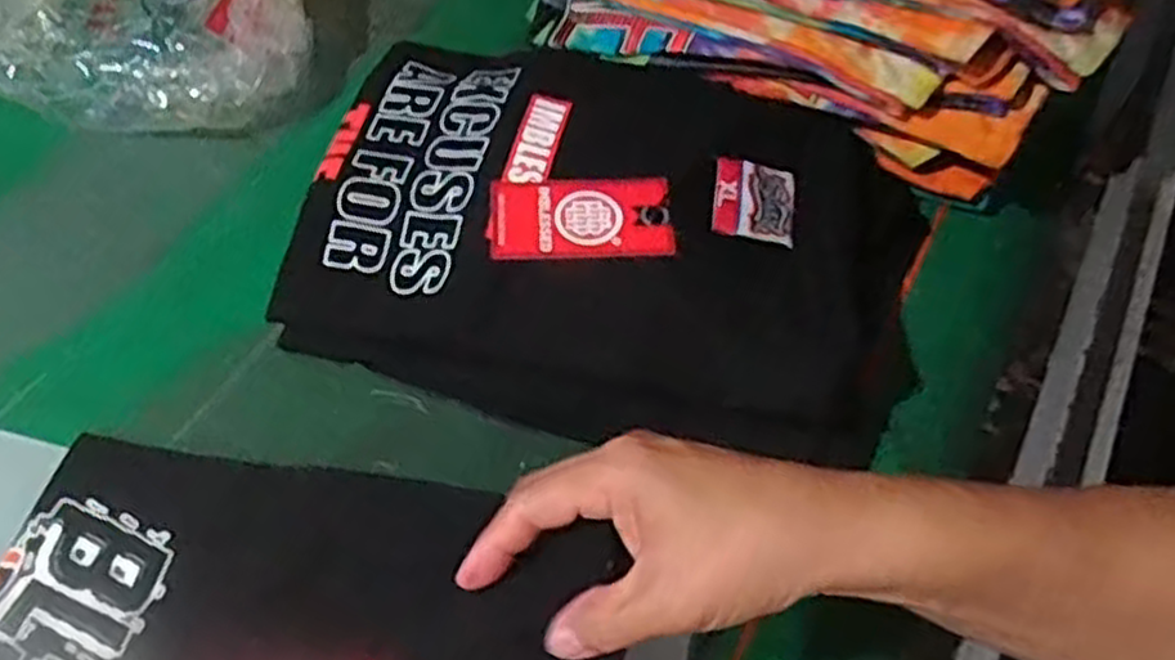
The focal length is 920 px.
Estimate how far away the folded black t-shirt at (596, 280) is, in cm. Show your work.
Edge pixels: (304, 194), (914, 374)
Actual size ≈ 34.0 cm
Apparent size = sqrt((914 - 304)^2 + (374 - 194)^2) = 636 px
Depth = focal length * actual size / apparent size = 920 * 34.0 / 636 = 49.2 cm
